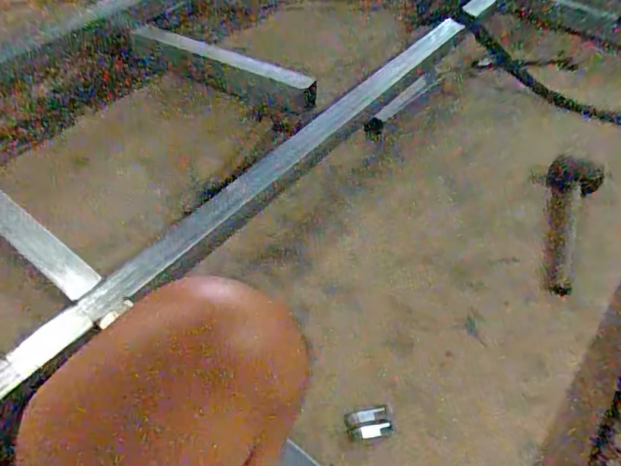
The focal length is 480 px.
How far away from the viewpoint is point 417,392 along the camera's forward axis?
71.4cm

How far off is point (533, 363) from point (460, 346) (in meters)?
0.131

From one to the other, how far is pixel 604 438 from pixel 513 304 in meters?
0.242

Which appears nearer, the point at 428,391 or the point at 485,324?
the point at 428,391

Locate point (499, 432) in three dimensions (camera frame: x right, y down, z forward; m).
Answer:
(0.278, 0.294, 0.702)

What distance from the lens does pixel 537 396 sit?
2.493 ft

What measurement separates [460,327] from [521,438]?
18.5cm

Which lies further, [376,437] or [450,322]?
[450,322]

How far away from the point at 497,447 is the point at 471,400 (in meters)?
0.071

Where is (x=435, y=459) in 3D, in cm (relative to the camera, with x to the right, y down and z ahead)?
(17.5, 31.8, 67.0)

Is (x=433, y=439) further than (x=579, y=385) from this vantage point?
No

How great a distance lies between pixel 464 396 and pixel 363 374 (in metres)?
0.158

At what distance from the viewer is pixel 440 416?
0.701 meters

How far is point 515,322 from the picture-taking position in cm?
84.4

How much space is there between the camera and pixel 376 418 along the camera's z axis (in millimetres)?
695

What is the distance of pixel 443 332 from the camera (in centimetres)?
78.5

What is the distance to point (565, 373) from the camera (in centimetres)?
78.6

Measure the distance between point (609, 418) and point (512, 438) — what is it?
7.14 inches

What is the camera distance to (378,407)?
27.66 inches

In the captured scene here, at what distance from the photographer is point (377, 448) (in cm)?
67.4

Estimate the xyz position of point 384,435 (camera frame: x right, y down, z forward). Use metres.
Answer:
(0.106, 0.291, 0.686)
